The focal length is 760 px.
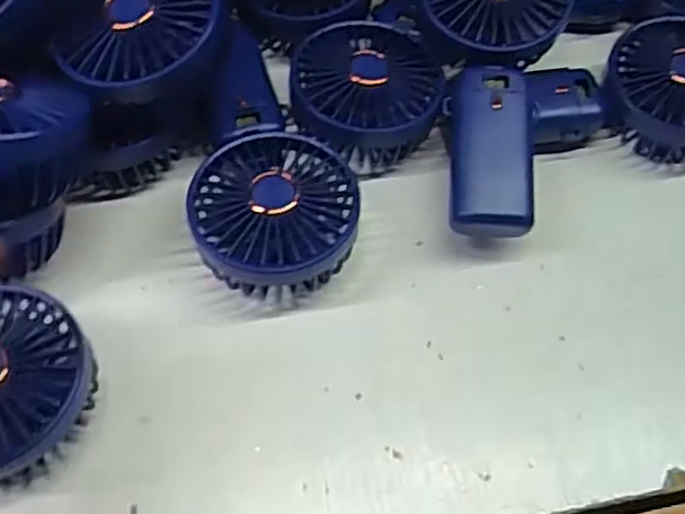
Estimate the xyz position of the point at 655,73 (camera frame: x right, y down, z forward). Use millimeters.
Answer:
(182, -107, 441)

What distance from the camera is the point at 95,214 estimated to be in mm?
417

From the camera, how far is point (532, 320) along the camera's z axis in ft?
1.34

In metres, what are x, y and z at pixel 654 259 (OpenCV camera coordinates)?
(0.177, 0.001, 0.435)

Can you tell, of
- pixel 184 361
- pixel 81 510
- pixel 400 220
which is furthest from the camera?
pixel 400 220

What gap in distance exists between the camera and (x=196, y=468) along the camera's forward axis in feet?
1.20

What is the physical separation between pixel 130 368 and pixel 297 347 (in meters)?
0.08

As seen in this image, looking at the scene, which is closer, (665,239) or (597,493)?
(597,493)

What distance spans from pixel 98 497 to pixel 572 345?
24.7 cm

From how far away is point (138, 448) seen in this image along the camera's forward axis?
36.8 cm

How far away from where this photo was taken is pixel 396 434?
374 millimetres

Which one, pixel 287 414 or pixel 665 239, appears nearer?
pixel 287 414

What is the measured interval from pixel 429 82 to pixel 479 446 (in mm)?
198

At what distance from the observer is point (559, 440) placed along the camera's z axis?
1.230 ft

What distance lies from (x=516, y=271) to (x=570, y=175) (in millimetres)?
73

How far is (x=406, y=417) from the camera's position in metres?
0.38

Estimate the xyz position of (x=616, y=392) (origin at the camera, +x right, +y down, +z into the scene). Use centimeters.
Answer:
(14.0, 6.9, 39.3)

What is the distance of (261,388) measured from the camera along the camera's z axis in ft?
1.26

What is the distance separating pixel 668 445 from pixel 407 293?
0.15 metres

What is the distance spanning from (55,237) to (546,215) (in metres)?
0.27

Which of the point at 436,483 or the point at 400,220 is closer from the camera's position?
the point at 436,483

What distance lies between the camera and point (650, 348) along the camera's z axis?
0.41m

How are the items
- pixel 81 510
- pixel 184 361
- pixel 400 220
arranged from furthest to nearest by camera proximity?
pixel 400 220, pixel 184 361, pixel 81 510
